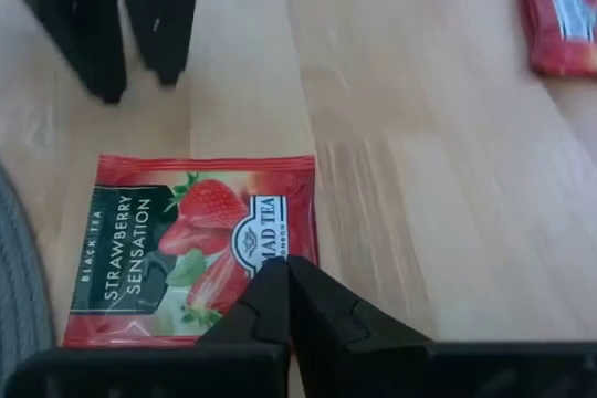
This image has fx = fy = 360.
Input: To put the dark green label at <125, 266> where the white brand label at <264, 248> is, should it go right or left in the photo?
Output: right
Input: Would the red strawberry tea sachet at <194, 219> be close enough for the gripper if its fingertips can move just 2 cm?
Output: No
